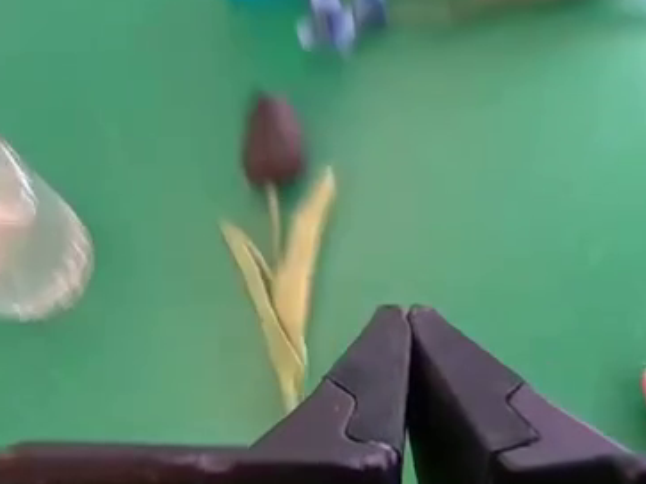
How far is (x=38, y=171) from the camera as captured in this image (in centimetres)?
29.8

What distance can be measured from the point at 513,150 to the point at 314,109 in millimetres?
108

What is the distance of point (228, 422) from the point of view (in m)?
0.269

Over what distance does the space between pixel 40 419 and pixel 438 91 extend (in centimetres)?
25.6

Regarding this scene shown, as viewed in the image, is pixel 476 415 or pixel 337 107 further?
pixel 337 107

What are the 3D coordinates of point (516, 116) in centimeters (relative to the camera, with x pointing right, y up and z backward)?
(10.5, 6.8, -30.6)

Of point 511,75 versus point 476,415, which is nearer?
point 476,415

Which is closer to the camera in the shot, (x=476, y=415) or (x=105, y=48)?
(x=476, y=415)

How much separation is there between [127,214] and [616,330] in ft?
0.822

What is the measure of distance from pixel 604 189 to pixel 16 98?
31.4 cm

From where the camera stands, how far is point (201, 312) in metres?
0.281

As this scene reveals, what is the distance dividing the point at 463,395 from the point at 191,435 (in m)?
0.224

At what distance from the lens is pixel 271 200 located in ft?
0.958

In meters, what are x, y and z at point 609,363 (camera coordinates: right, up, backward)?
(0.139, -0.059, -0.276)

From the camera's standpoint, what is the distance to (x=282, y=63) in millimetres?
313

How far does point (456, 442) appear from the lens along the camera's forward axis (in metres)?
0.066

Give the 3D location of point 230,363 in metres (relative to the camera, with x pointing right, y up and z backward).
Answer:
(-0.044, -0.058, -0.276)

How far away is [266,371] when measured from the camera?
275mm

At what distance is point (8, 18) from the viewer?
32.0 centimetres

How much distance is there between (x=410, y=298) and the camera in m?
0.283

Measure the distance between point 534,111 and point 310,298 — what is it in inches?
6.19
